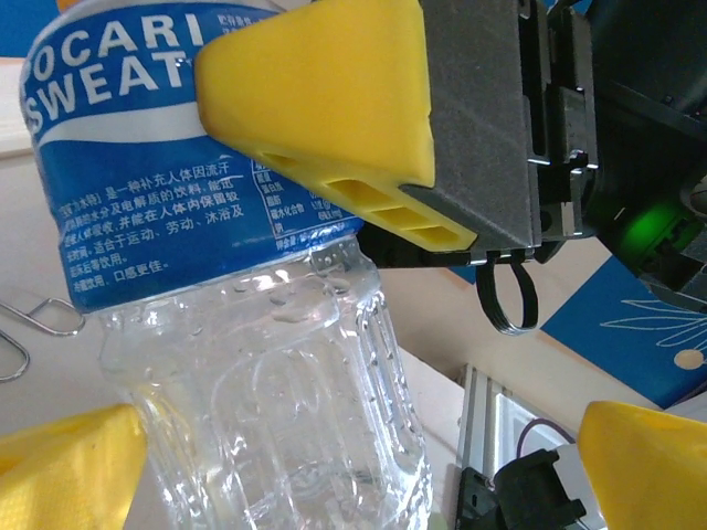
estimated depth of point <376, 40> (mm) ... 62
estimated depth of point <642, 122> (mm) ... 164
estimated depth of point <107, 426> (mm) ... 82
